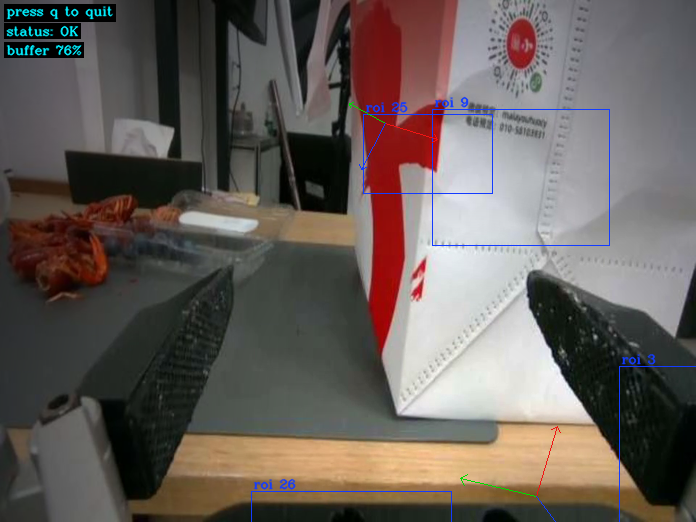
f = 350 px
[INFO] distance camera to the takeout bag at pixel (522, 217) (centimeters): 22.1
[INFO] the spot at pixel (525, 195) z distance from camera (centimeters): 21.8
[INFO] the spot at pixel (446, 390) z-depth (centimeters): 23.7
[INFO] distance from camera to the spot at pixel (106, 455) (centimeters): 6.6
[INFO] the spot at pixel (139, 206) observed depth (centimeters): 71.4
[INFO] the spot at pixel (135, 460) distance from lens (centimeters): 7.1
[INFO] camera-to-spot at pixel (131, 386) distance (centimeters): 7.0
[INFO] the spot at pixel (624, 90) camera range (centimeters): 20.7
